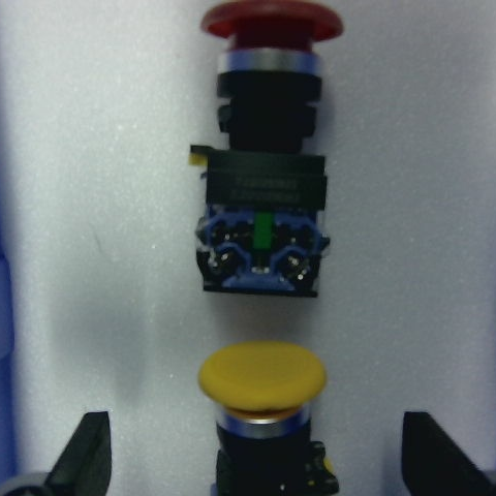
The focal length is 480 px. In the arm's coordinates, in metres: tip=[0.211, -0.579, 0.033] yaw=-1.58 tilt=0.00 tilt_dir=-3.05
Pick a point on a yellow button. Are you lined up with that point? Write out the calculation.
Yellow button: at (254, 376)
Where the gripper would land: (261, 421)
Offset right in the picture ≈ -0.002 m
Offset up in the picture ≈ 0.022 m
Picture right, in the arm's axes = (cos(yaw), sin(yaw)) = (cos(-1.58), sin(-1.58)) = (-0.009, -1.000)
Picture up, in the arm's axes = (-sin(yaw), cos(yaw)) = (1.000, -0.009)
Move = offset right × picture right + offset up × picture up = -0.002 × (-0.009, -1.000) + 0.022 × (1.000, -0.009) = (0.022, 0.002) m
Target = tip + move = (0.211, -0.579) + (0.022, 0.002) = (0.233, -0.577) m
Distance to move = √(0.022² + 0.002²) = 0.022 m
Lined up (within 0.02 m)? 0.022 ≥ 0.02, so no
